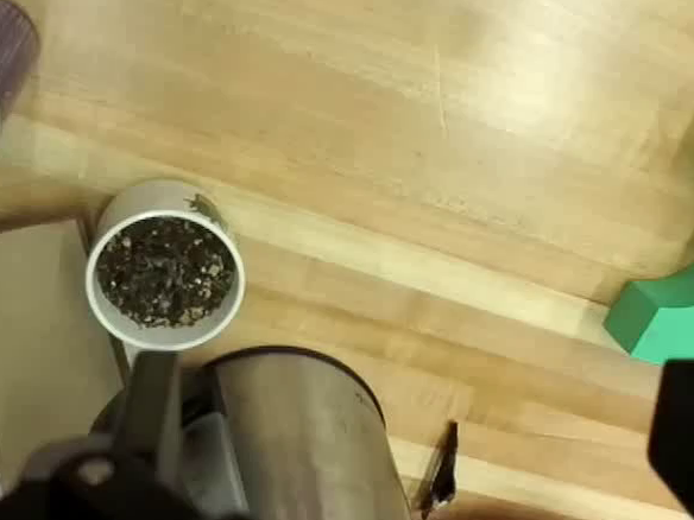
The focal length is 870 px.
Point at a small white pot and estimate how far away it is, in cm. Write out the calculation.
Pixel: (161, 197)
Edges: (123, 192), (196, 346)
Size in pixels = √((196 − 123)² + (346 − 192)²) = 170 px
Physical size ≈ 9.0 cm
Distance = focal length × physical size / size in pixels = 870 × 9.0 / 170 = 46.1 cm
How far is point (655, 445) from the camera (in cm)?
16.2
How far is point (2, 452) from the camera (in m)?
0.509
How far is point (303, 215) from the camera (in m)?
0.492
